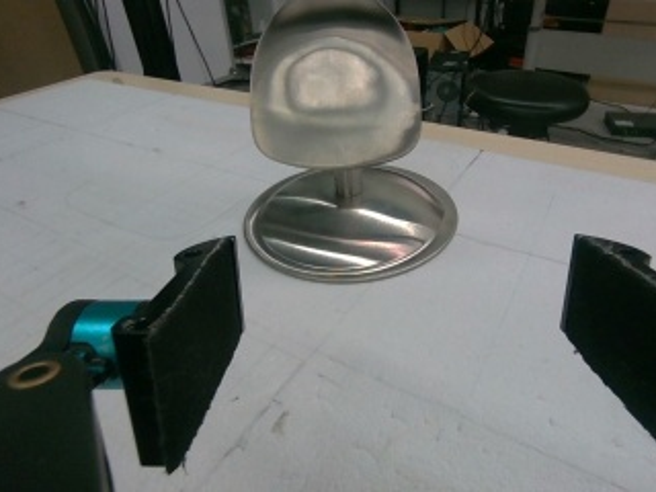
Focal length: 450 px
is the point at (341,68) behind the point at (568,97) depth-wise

No.

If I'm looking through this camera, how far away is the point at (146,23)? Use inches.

Approximately 54.1 inches.

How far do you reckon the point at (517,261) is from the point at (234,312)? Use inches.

Approximately 8.2 inches.

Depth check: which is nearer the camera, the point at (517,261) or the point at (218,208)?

The point at (517,261).

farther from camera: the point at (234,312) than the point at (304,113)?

No.

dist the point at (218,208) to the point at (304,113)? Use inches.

Approximately 5.8 inches.

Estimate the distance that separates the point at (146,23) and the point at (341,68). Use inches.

Approximately 55.9 inches.

